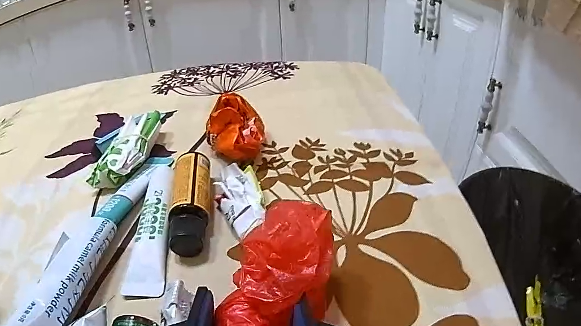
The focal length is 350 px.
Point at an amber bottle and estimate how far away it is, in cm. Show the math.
Location: (190, 199)
Edges: (171, 200), (213, 205)
Size in the image = sqrt((213 - 171)**2 + (205 - 200)**2) = 42 px
Real size ~ 2.5 cm
Distance from the camera = focal length * real size / size in the image = 350 * 2.5 / 42 = 20.8 cm
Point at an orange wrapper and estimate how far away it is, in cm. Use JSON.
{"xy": [237, 126], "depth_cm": 24.1}
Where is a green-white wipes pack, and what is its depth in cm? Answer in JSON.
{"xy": [124, 151], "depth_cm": 23.6}
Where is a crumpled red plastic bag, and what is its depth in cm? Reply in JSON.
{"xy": [279, 255], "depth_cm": 12.5}
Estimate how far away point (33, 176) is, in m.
0.271
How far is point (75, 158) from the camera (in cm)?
28.3
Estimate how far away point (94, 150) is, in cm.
27.6
